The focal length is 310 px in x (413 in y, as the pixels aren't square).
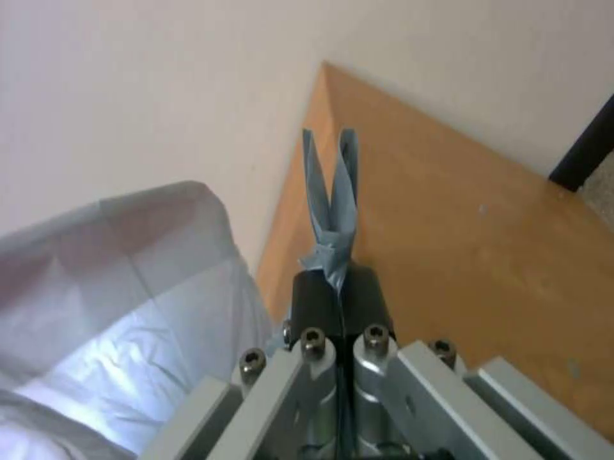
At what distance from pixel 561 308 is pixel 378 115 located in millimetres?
211

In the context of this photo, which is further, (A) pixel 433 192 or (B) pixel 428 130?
(B) pixel 428 130

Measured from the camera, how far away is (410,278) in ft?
0.625

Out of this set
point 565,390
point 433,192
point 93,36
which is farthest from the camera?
point 93,36

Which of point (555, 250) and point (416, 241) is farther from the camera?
point (555, 250)

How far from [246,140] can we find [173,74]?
10.6 centimetres

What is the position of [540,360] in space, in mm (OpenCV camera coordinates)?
(147, 61, 193)

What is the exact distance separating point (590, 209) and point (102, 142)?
2.329 ft

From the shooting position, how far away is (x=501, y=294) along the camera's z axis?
22.0 centimetres

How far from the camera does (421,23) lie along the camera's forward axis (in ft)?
1.192

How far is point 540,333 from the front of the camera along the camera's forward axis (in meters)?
0.211

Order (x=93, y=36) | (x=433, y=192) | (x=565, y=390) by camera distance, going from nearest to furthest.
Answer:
(x=565, y=390)
(x=433, y=192)
(x=93, y=36)

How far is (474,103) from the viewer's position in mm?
413

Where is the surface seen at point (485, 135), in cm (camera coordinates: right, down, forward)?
(25.1, -10.3, 43.6)

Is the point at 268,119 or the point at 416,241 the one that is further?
the point at 268,119

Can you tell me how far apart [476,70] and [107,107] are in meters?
0.473

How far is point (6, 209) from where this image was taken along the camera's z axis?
462mm

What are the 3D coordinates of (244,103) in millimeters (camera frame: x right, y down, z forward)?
(-82, -124, 402)

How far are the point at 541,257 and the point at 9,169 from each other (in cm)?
65.4

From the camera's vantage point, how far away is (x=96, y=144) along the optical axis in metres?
0.419

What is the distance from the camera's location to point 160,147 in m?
0.426

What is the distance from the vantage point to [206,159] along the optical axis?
43.7 centimetres

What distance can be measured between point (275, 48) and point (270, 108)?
0.187 feet
